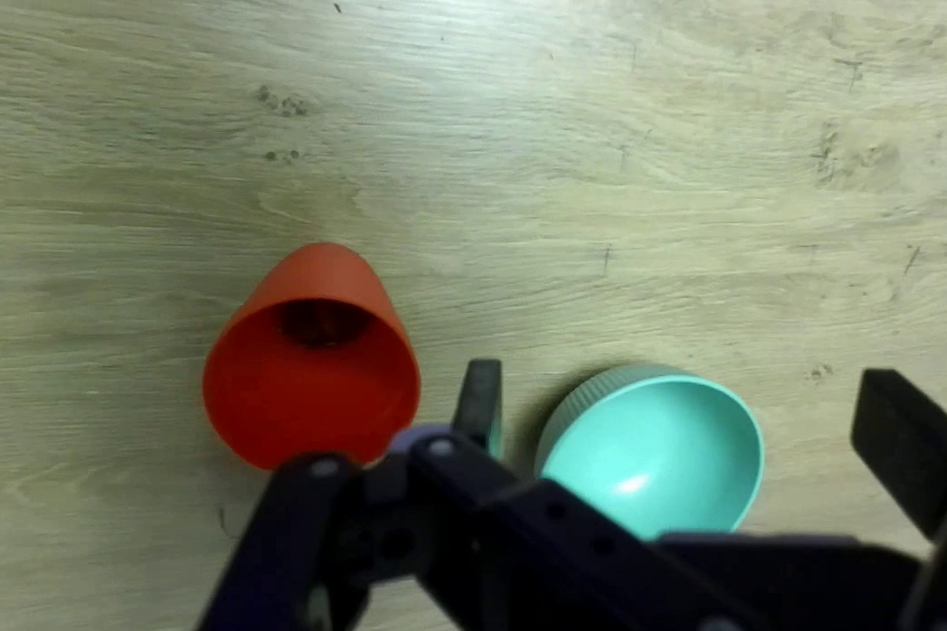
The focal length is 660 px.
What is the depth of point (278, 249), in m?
0.38
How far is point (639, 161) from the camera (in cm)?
41.5
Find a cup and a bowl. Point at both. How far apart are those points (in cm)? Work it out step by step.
Cup: at (319, 362), depth ≈ 35.4 cm
Bowl: at (663, 452), depth ≈ 48.4 cm
Offset in the image plane ≈ 22.0 cm
Depth offset = 48.4 − 35.4 = 13.0 cm
Total distance = √(offset in the image plane² + depth offset²) = √(22.0² + 13.0²) = 25.6 cm
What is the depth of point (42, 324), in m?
0.36
